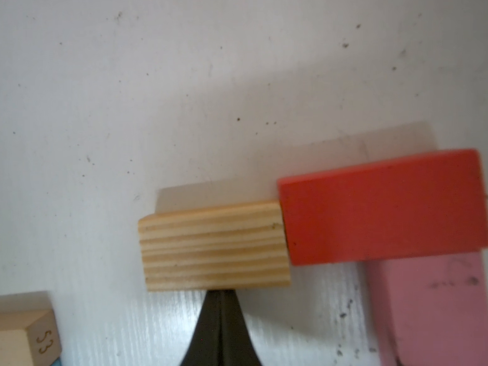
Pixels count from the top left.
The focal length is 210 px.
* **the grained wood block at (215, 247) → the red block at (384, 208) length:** 65 millimeters
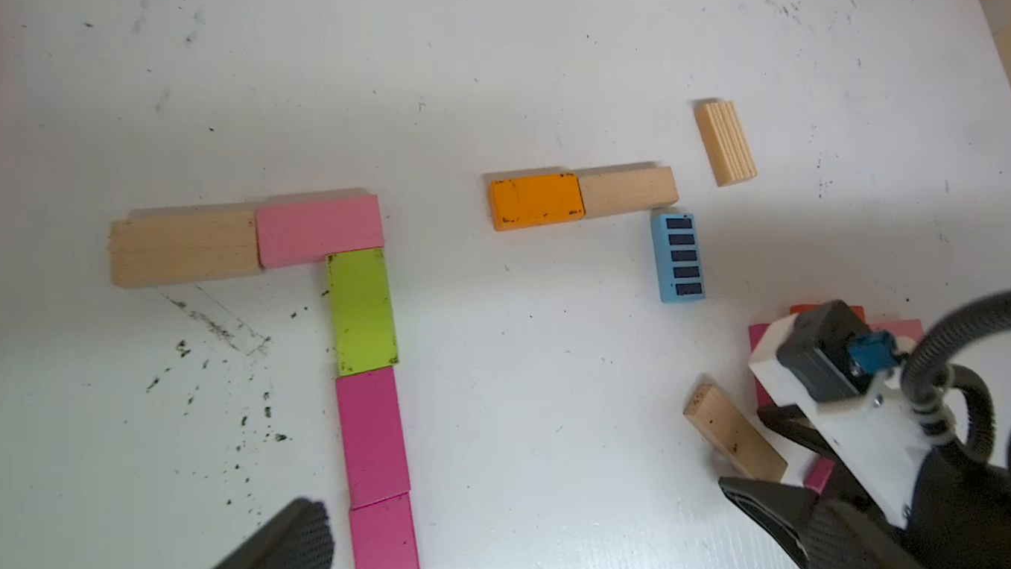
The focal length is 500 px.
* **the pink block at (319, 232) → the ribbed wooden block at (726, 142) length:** 282 millimeters
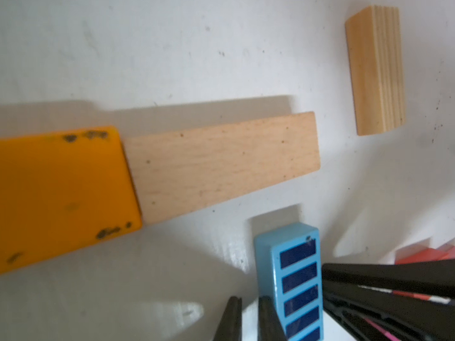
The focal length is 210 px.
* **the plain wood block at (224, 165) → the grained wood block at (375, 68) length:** 96 millimeters
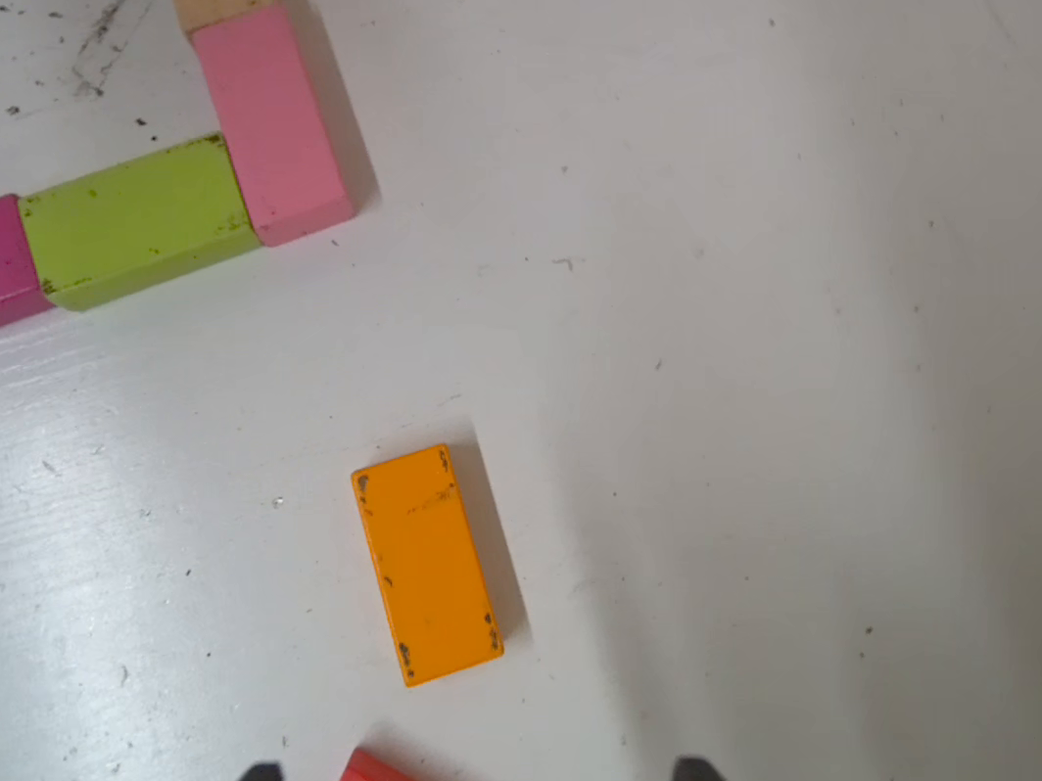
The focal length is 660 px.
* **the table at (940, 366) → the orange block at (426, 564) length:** 176 millimeters
